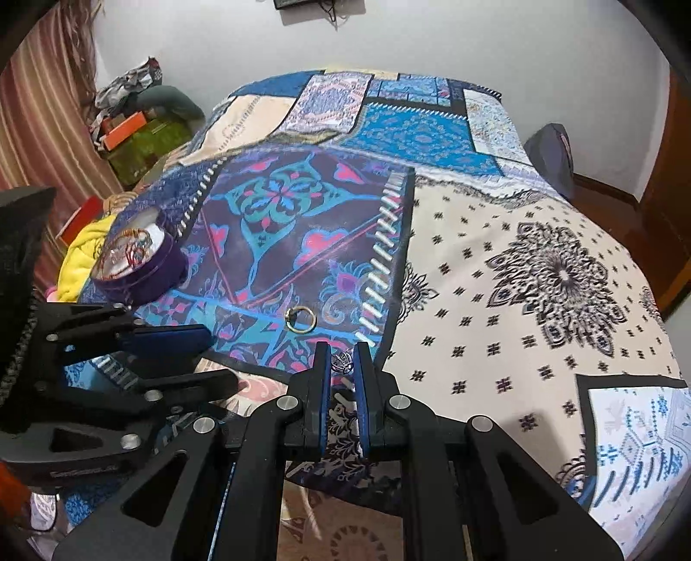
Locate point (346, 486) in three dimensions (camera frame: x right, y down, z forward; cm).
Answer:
(0.4, 8.0, 8.4)

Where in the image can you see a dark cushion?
[550, 155]

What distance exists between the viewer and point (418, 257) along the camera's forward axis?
167 millimetres

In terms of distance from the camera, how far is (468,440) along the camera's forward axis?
0.060m

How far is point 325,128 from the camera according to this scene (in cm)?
44.7

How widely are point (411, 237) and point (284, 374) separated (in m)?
0.121

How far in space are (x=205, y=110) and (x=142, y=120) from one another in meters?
0.445

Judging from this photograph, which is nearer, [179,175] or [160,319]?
[160,319]

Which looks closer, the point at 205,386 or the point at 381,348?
the point at 205,386

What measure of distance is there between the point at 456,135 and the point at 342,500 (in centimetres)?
54.8

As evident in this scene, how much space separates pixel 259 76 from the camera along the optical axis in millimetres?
1105

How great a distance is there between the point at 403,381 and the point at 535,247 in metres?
0.112

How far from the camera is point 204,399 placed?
0.381ft

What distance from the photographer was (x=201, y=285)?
19.3 centimetres

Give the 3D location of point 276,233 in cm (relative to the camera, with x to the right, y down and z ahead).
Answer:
(-4.6, -4.0, 19.6)

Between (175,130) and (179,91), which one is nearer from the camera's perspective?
(179,91)

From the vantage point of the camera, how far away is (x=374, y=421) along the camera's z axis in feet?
0.237

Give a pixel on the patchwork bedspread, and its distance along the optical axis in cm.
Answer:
(496, 266), 14.1 cm

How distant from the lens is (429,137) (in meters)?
0.413
